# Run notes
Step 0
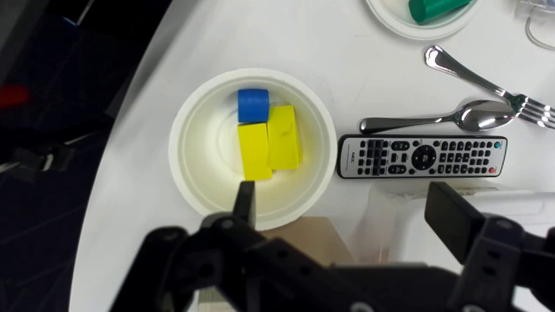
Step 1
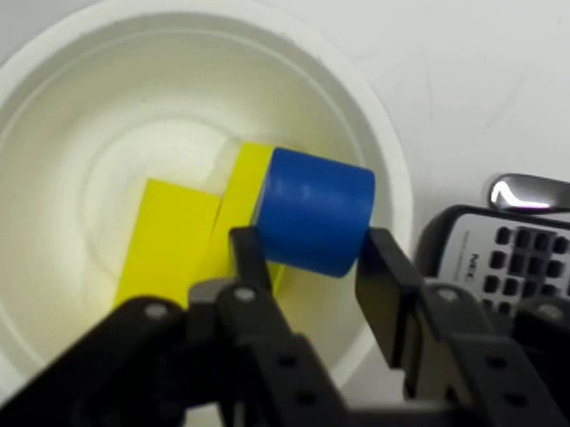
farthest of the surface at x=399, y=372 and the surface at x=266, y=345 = the surface at x=399, y=372
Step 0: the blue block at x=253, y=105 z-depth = 30.8 centimeters
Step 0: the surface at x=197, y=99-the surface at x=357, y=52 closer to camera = the surface at x=197, y=99
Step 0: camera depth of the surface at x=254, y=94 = 30.7 centimeters
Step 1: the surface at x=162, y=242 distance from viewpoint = 23.1 centimeters
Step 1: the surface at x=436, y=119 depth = 27.0 centimeters
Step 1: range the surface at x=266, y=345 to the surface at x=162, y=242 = 13.6 centimeters
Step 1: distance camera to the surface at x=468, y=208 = 26.5 centimeters
